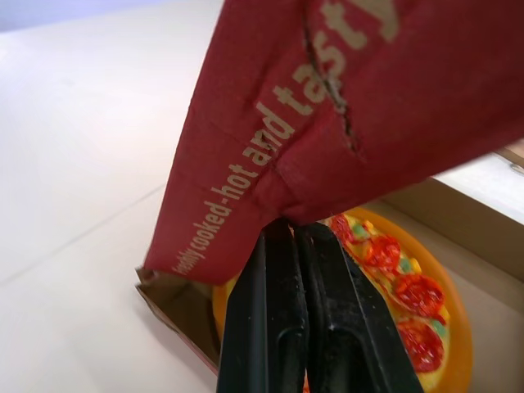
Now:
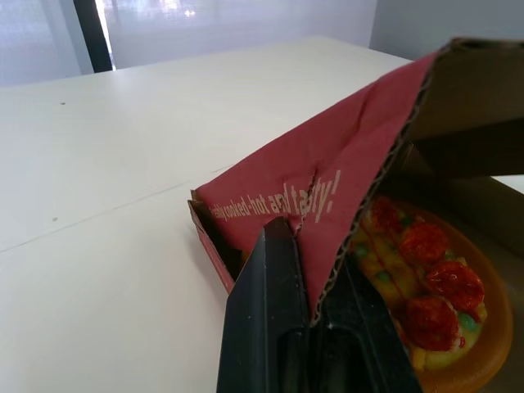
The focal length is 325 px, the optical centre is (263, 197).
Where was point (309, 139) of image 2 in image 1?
on the gripper
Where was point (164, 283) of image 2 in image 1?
[115, 381]
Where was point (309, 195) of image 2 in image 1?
moved
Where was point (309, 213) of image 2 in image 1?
moved
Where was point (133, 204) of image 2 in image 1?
[49, 262]
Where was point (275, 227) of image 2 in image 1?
on the gripper
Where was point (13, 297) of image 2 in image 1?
out of view
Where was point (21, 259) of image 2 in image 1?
out of view
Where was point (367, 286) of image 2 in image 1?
on the gripper
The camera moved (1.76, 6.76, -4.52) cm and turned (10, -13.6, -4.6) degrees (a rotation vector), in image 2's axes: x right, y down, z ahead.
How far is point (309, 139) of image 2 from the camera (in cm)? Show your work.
Match in image 1: it moves with the camera, so can't triangulate
Depth ~ 7.9 cm
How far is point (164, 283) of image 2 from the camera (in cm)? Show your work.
Match in image 1: (115, 381)
Lens distortion: small
With the camera's turn undone = (115, 381) rotated by (-10, 13.6, 4.6) degrees = (173, 434)
Disparity in y = 434 - 283 = 151 px
Pixels from centre = 434 - 197 = 237 px
Depth = (focal length * move down - pixels from centre * move ahead) / disparity = (325 * 6.76 - 237 * (-4.52)) / 151 = (2197 - (-1071.24)) / 151 = 3268.24 / 151 = 21.6 cm
